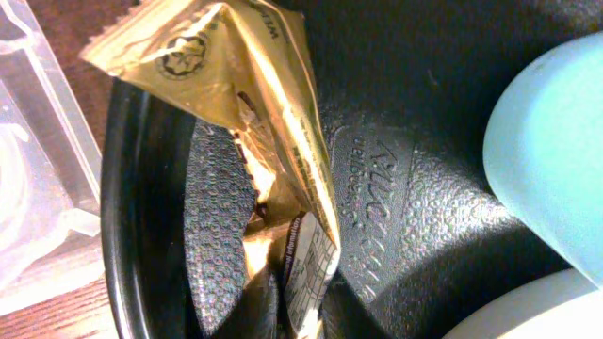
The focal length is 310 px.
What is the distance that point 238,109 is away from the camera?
0.076 m

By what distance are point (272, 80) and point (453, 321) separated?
4.66 inches

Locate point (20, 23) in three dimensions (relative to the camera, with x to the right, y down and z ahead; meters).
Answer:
(-0.076, -0.039, 0.081)

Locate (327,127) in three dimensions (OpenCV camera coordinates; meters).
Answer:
(0.008, -0.013, 0.095)

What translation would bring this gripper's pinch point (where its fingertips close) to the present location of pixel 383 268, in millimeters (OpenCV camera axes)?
(31, 2, 17)

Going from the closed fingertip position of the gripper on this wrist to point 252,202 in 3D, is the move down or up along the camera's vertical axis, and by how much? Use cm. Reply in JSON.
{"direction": "up", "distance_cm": 2.3}

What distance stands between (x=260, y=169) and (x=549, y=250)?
4.40 inches

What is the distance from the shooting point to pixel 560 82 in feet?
0.234

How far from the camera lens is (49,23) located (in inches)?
3.38

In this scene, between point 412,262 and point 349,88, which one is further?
point 412,262

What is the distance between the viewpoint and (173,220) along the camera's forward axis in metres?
0.099

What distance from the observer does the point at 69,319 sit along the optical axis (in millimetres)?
115

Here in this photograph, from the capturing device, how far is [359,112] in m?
0.094

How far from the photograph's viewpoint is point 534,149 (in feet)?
0.239

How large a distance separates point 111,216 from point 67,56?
4.9 cm

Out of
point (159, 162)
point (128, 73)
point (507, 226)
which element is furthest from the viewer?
point (507, 226)

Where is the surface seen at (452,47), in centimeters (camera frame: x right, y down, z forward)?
(4.4, -3.6, 9.0)

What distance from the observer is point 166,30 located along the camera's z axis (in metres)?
0.064

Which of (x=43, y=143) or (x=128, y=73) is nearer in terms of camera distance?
(x=128, y=73)

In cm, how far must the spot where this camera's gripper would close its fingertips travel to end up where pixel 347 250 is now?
2.2

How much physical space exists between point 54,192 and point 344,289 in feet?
0.305

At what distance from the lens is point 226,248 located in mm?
105

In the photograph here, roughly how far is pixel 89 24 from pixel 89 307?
0.099 m

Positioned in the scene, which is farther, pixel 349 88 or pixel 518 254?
pixel 518 254

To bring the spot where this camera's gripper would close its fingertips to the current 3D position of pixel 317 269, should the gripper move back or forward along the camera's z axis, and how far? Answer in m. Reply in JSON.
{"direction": "back", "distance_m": 0.024}

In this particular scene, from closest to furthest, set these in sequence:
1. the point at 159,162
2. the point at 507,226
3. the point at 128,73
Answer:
the point at 128,73, the point at 159,162, the point at 507,226

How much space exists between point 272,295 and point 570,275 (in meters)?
0.103
